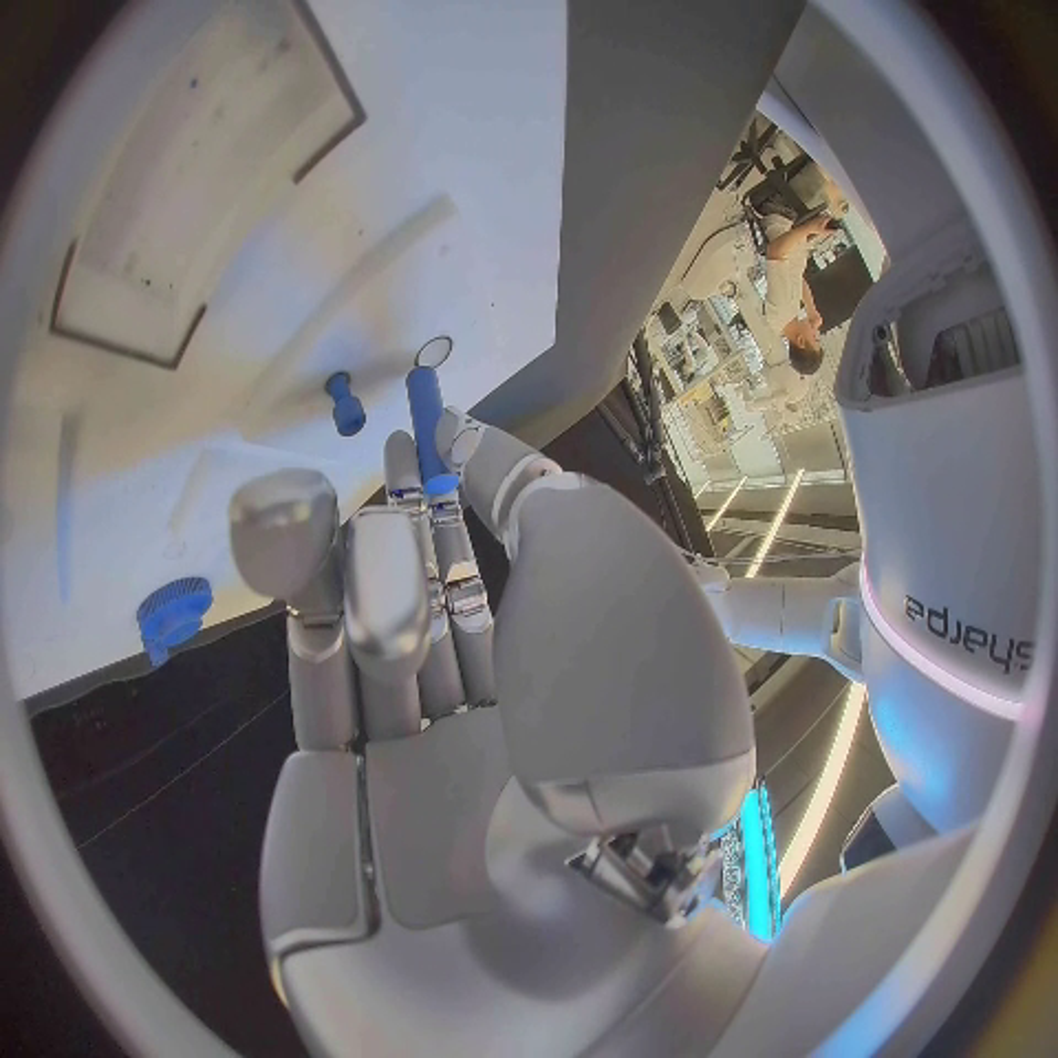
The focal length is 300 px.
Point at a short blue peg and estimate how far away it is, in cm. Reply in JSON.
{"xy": [342, 402], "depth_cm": 10.5}
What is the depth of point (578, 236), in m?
0.134
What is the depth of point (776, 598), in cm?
31.9
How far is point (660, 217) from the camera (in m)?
0.151
